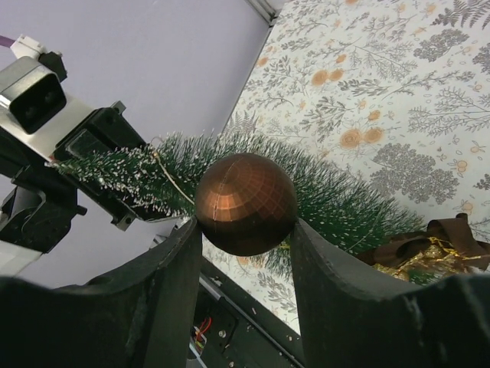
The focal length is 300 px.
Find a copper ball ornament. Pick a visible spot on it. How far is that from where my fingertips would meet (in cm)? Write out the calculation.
Where the fingertips would meet: at (244, 226), depth ≈ 14.9 cm
Copper ball ornament: at (245, 203), depth ≈ 12.5 cm
Forward = object depth - fingertip depth = 12.5 - 14.9 = -2.4 cm
Right of the fingertips ≈ 0.1 cm
Down from the fingertips ≈ -1.3 cm
Total distance = √(forward² + right² + down²) = √((-2.4)² + 0.1² + (-1.3)²) = 2.7 cm
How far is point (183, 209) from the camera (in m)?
0.186
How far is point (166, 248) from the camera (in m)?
0.101
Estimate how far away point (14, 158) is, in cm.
28.6
